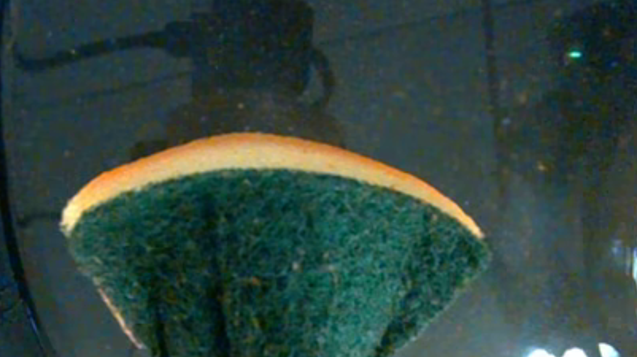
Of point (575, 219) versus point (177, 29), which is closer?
point (177, 29)

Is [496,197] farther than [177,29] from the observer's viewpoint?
Yes

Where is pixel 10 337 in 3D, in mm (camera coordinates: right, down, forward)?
(-71, 37, 112)

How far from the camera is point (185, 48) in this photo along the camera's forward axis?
113mm

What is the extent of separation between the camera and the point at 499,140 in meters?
0.13

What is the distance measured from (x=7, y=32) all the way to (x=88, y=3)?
0.058 feet

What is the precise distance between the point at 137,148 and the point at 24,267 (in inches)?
1.52

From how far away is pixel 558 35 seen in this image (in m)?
0.12

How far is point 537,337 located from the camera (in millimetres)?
144

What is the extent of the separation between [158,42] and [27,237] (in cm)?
5.5

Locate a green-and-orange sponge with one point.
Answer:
[270,283]

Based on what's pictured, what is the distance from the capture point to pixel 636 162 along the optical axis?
137mm

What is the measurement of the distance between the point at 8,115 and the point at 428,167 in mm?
97

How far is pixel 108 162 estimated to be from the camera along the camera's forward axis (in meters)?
0.12

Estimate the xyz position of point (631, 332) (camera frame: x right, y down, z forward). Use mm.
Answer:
(88, 43, 149)

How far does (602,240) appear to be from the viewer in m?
0.14

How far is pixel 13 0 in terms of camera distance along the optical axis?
0.341 ft
